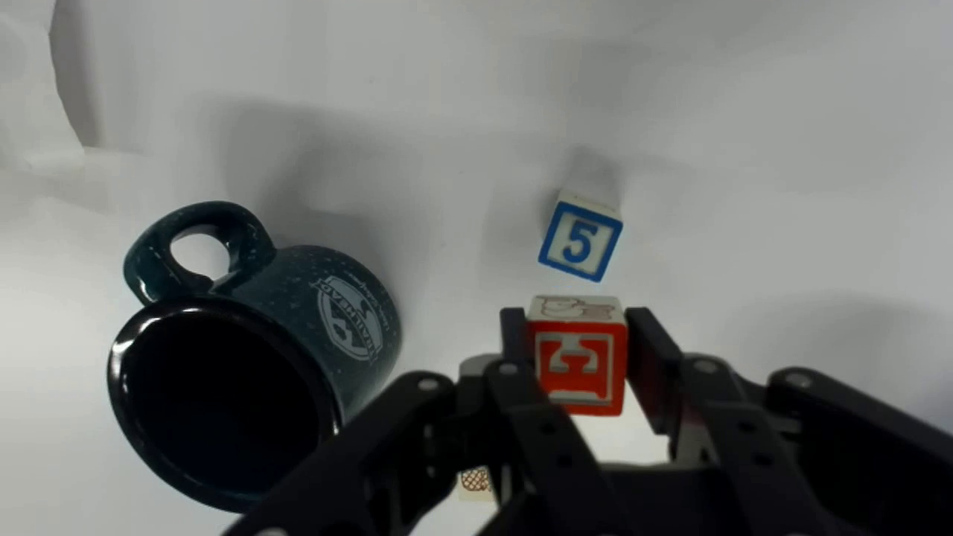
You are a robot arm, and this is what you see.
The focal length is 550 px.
<question>Let's figure out how wide the square block @ (584, 231) is. Report lengths in millimeters.</question>
<answer>29 mm</answer>
<question>Can you tell me whether the lettered block @ (577, 328) or the dark glossy mug @ (253, 356) is closer to the camera?</question>
<answer>the lettered block</answer>
<question>So how far away from us is the square block @ (584, 231) in this picture (millimeters)?</question>
<answer>233 mm</answer>
